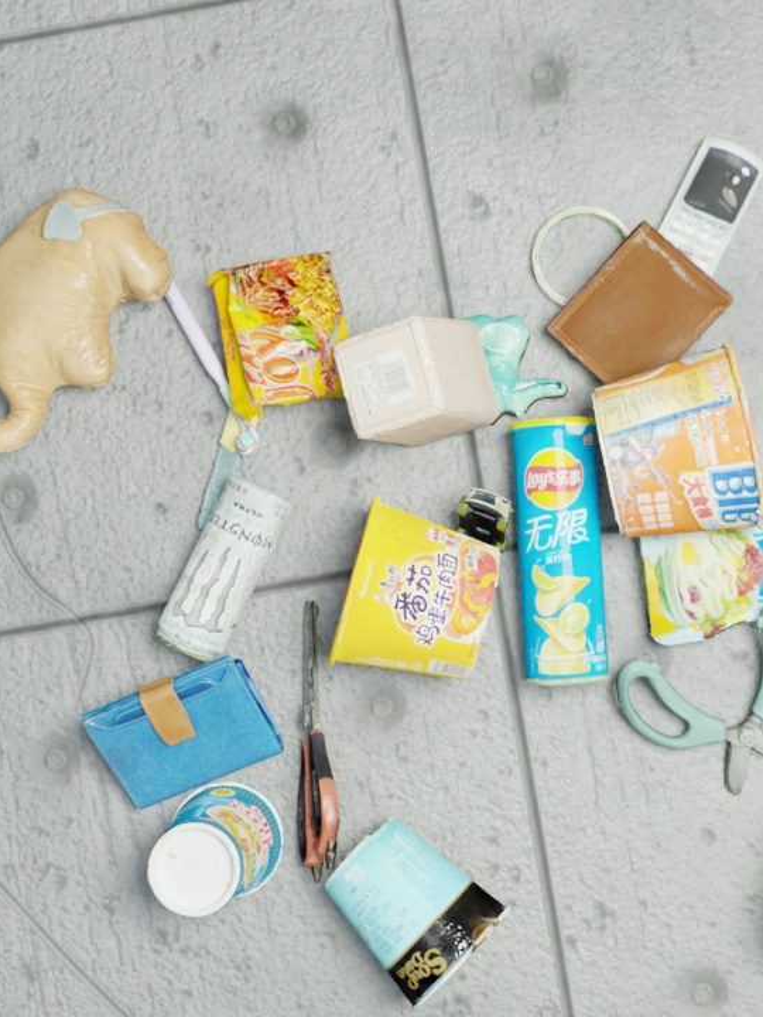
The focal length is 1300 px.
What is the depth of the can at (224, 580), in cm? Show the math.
Endpoints: (261, 487), (183, 653)
Actual span ≈ 15.0 cm
Apparent span = √((261 − 183)² + (653 − 487)²) = 183 px
Depth = focal length × actual span / apparent span = 1300 × 15.0 / 183 = 106.6 cm
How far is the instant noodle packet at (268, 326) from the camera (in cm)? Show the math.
Endpoints: (267, 260), (297, 403)
Actual span ≈ 12.0 cm
Apparent span = √((297 − 267)² + (403 − 260)²) = 146 px
Depth = focal length × actual span / apparent span = 1300 × 12.0 / 146 = 106.8 cm
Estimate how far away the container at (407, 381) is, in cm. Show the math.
Endpoints: (345, 400), (487, 361)
Actual span ≈ 11.6 cm
Apparent span = √((487 − 345)² + (400 − 361)²) = 147 px
Depth = focal length × actual span / apparent span = 1300 × 11.6 / 147 = 102.6 cm
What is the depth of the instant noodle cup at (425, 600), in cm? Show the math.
Endpoints: (438, 524), (396, 671)
Actual span ≈ 12.0 cm
Apparent span = √((438 − 396)² + (671 − 524)²) = 153 px
Depth = focal length × actual span / apparent span = 1300 × 12.0 / 153 = 102.0 cm
